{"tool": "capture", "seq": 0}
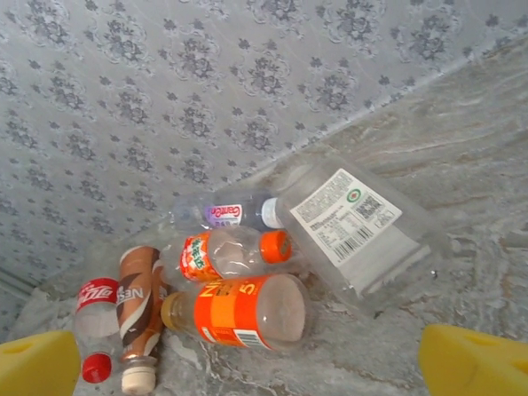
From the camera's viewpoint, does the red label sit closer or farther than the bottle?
farther
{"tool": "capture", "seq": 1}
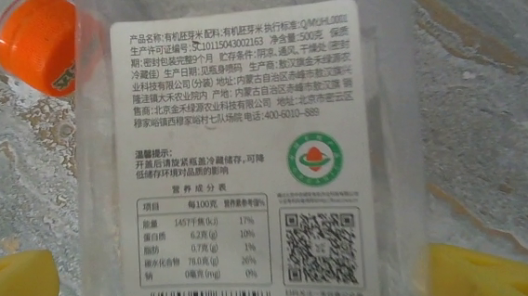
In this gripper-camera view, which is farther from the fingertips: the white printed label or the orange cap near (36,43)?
the orange cap
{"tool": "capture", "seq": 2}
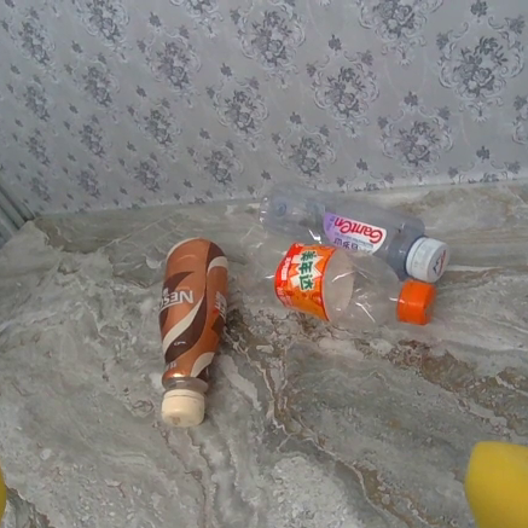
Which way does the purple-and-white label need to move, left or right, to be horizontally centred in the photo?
left
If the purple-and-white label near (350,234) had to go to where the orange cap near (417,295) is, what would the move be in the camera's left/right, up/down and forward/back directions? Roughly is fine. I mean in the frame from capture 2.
31 mm to the right / 48 mm down / 56 mm back
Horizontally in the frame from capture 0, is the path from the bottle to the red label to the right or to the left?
left
